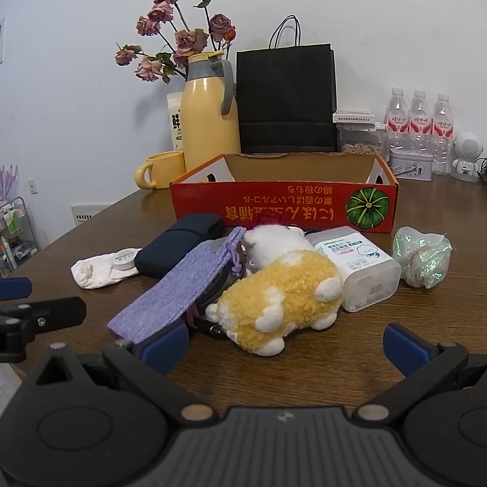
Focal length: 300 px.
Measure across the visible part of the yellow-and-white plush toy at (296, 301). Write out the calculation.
Physical size: about 7.7 cm
Edges: (248, 276), (334, 321)
Apparent size = sqrt((334 - 248)^2 + (321 - 276)^2) = 97 px
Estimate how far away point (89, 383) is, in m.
0.060
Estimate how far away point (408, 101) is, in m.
0.688
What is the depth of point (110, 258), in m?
0.347
